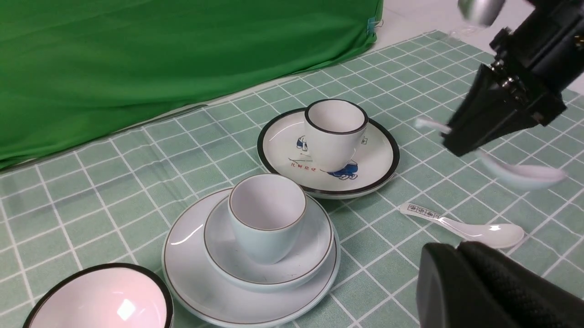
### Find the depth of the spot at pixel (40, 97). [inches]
It's 20.1 inches away.

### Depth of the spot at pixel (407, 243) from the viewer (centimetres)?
Roughly 46.4 centimetres.

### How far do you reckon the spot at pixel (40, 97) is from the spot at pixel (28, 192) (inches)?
It's about 4.7 inches.

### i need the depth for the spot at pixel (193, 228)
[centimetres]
44.3 centimetres.

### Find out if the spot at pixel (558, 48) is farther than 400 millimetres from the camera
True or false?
False.

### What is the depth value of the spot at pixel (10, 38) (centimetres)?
Looks like 46.1 centimetres.

